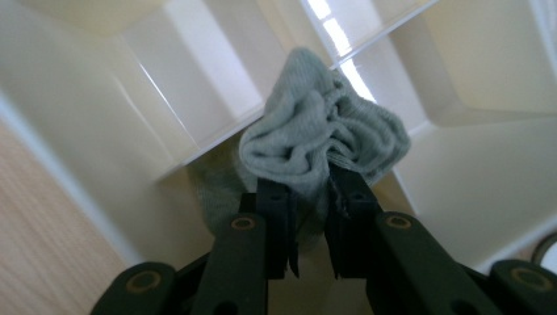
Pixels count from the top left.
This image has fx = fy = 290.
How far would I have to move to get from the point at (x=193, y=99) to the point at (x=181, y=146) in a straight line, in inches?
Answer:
~0.9 inches
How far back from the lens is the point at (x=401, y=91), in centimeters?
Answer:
Its depth is about 13.8 centimeters.
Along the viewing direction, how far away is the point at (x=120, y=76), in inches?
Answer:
4.9 inches, roughly.
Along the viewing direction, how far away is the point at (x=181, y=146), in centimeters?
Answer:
The depth is 13.3 centimeters.
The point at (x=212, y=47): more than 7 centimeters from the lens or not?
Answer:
Yes
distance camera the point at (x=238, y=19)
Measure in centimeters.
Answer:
It's about 12.4 centimeters away.
